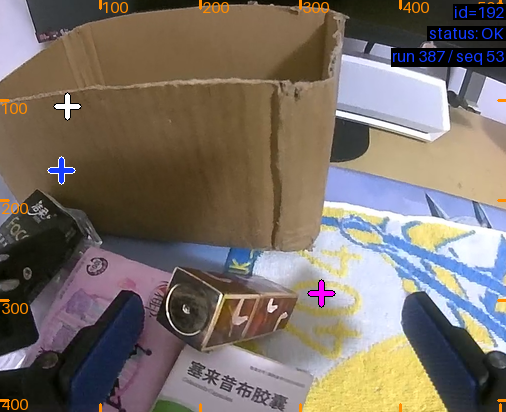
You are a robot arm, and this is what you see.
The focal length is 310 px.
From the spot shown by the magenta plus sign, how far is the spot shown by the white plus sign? 159mm
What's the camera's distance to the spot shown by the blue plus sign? 144mm
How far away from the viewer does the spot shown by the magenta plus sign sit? 164mm
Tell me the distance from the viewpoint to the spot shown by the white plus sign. 111mm
